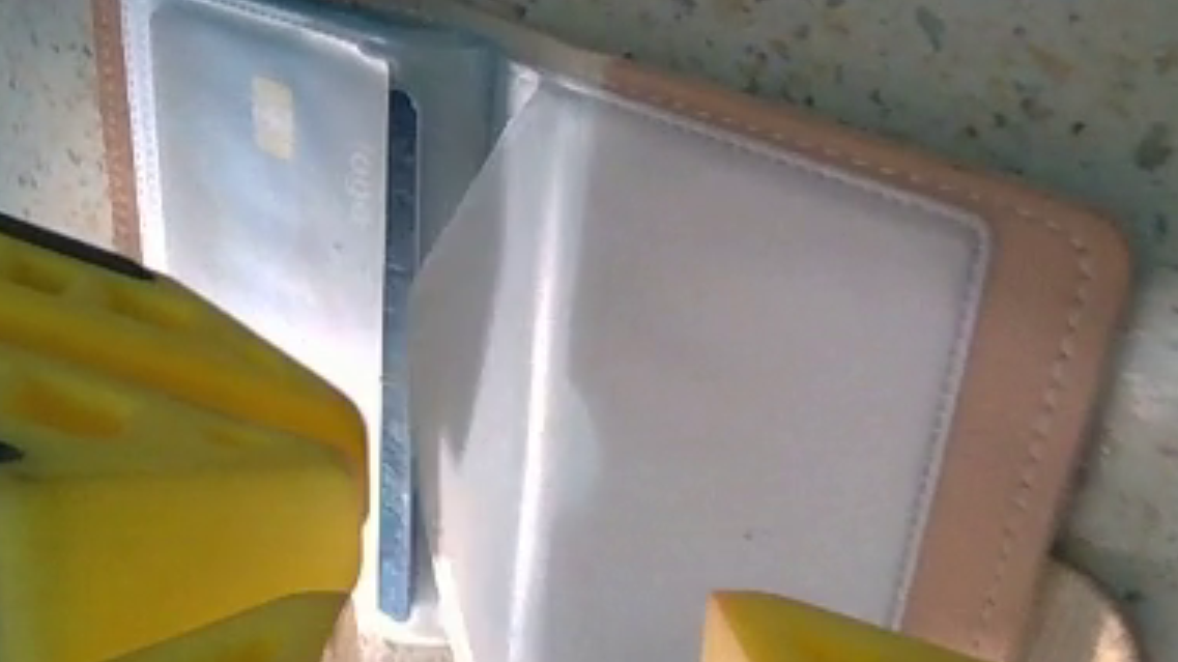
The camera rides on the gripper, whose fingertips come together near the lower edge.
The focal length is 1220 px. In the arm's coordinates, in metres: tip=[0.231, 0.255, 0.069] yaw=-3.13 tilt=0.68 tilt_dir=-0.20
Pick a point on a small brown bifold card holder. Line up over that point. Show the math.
Small brown bifold card holder: at (1052, 346)
Spot straight below the gripper: (856, 370)
Error right in the image ≈ 0.021 m
Error up in the image ≈ 0.009 m
Image right, in the arm's axes = (cos(yaw), sin(yaw)) = (cos(-3.13), sin(-3.13)) = (-1.000, -0.012)
Image up, in the arm's axes = (-sin(yaw), cos(yaw)) = (0.012, -1.000)
Move = error right × image right + error up × image up = 0.021 × (-1.000, -0.012) + 0.009 × (0.012, -1.000) = (-0.021, -0.009) m
Goal = tip + move = (0.231, 0.255) + (-0.021, -0.009) = (0.210, 0.246) m
Length of the move = √((-0.021)² + (-0.009)²) = 0.023 m
Already lined up (within 0.02 m)? 0.023 ≥ 0.02, so no
